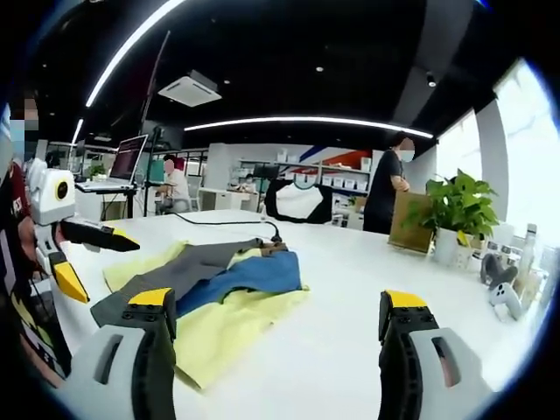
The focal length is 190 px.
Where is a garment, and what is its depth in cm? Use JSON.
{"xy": [289, 203], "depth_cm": 123.6}
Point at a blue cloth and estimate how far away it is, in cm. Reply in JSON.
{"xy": [275, 273], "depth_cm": 31.9}
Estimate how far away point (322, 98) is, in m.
3.01
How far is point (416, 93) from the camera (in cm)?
182.1
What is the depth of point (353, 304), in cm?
25.7
